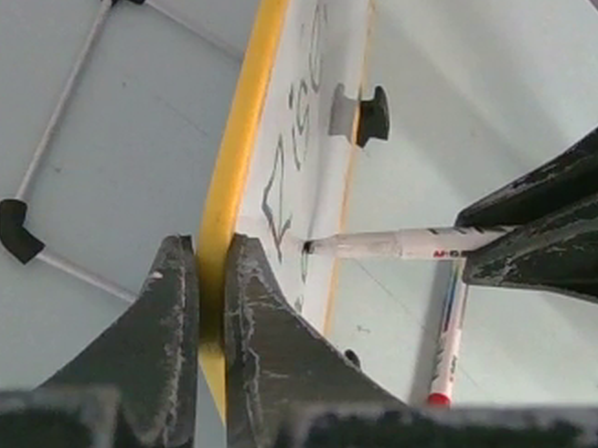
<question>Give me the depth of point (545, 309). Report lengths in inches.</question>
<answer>roughly 19.9 in</answer>
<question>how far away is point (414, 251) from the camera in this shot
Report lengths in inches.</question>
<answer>roughly 10.4 in</answer>
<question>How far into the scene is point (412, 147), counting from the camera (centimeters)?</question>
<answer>roughly 48.0 cm</answer>
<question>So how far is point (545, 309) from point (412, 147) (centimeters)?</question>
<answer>roughly 13.1 cm</answer>
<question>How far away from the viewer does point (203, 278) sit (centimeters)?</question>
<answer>roughly 11.9 cm</answer>
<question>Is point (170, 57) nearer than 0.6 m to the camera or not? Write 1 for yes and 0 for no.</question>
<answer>1</answer>
